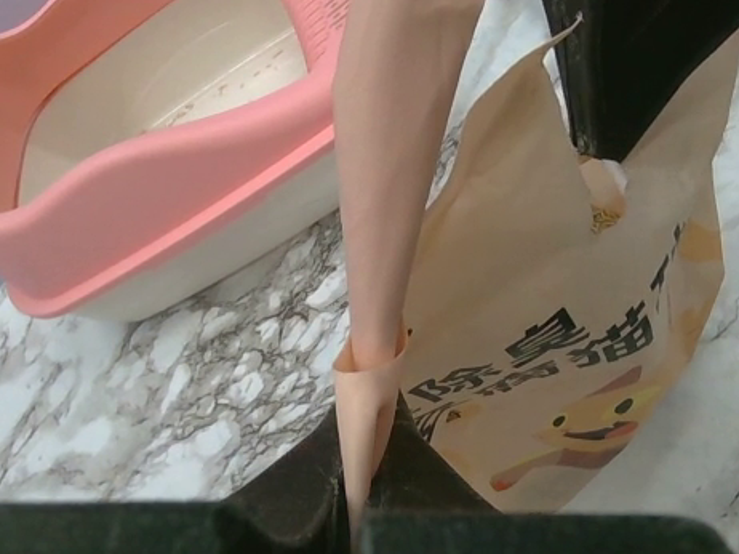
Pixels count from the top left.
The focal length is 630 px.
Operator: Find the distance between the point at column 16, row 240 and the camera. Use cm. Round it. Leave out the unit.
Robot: 42
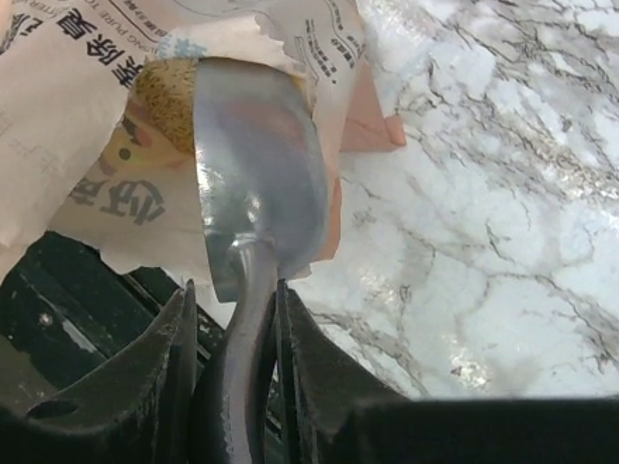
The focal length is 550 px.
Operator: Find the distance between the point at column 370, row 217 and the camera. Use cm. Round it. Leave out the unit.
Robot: 39
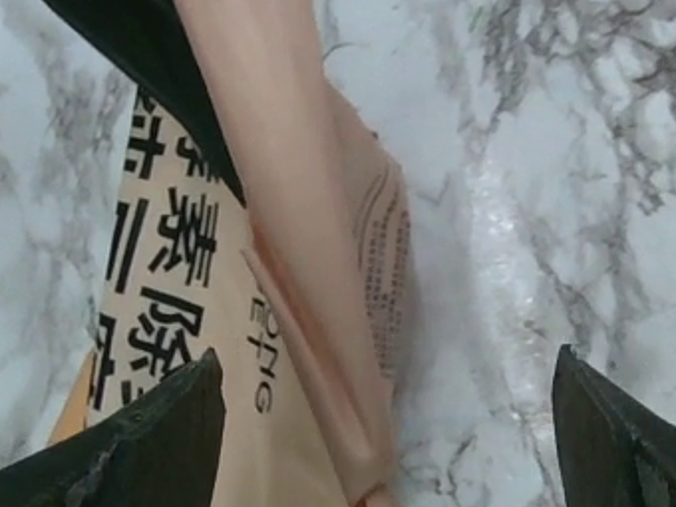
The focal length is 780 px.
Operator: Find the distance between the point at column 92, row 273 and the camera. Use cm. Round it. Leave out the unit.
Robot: 42
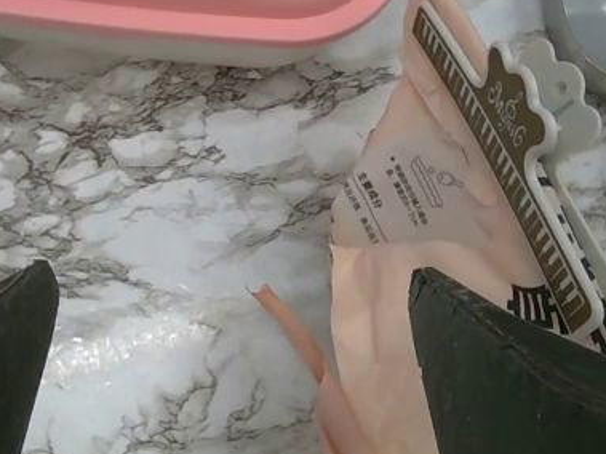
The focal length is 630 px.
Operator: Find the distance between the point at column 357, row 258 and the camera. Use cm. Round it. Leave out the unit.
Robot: 27
